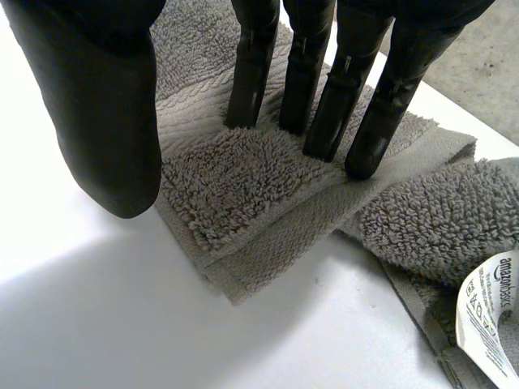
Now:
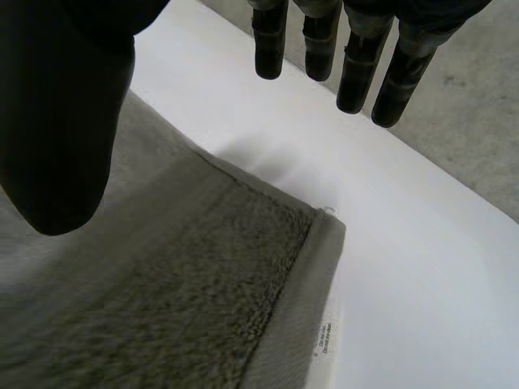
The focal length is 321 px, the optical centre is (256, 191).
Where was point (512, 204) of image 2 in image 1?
out of view
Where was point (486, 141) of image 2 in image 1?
out of view
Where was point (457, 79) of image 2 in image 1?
out of view
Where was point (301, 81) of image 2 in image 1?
[465, 115]
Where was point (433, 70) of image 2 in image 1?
out of view
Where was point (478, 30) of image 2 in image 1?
out of view
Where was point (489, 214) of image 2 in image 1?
out of view
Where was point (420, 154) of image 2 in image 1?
out of view
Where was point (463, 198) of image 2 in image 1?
out of view
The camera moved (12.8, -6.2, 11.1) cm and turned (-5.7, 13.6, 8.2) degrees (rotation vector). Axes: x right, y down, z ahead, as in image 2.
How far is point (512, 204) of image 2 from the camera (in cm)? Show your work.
In image 1: out of view, so can't triangulate
Estimated depth ≈ 47.7 cm
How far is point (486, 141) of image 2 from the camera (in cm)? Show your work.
In image 1: out of view, so can't triangulate
Estimated depth ≈ 45.7 cm
